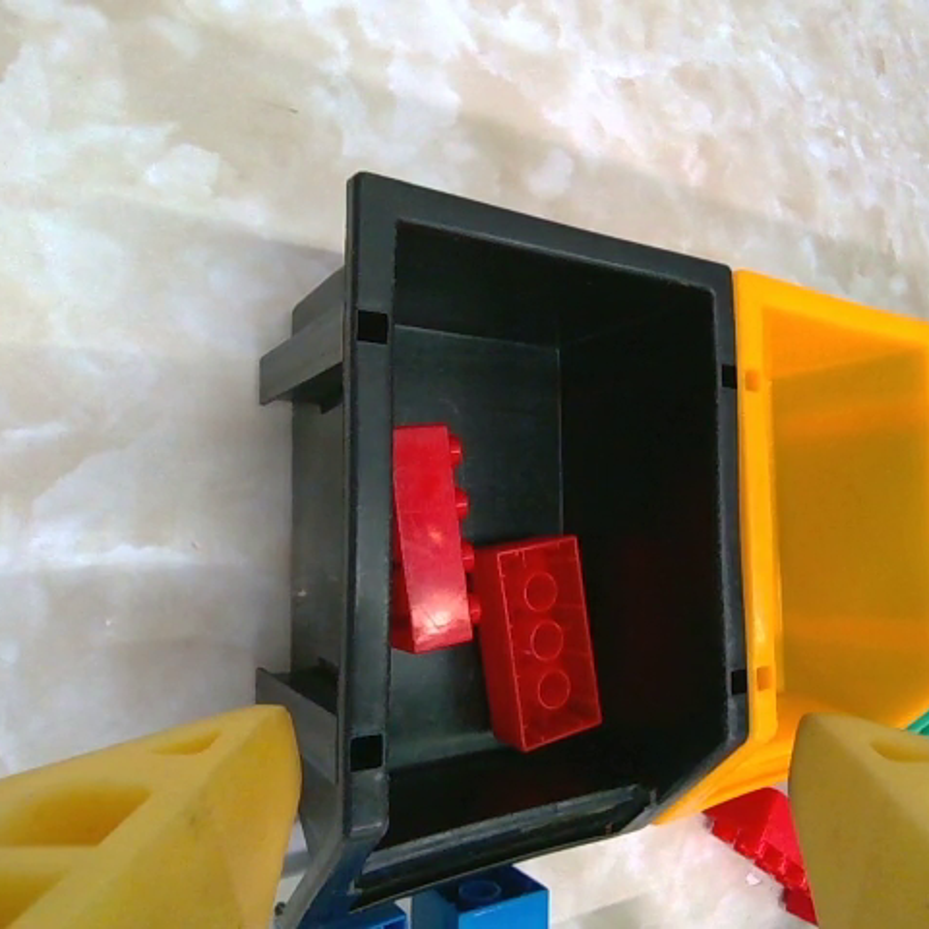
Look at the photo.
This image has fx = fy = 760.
Does the orange-yellow bin located at column 854, row 633 lie on the left-hand or right-hand side of the gripper? right
Does the blue brick located at column 502, row 899 lie on the left-hand or right-hand side of the gripper? left
How far the fingers are from the glossy black bin located at column 571, row 349 in mm? 202
Homework: given the wrist camera view, must the robot's hand move up or down to point directly at the blue brick located at column 502, row 899? down
Along the approach vector, what's the offset from the TCP to the blue brick located at column 502, row 899 in mm? 77
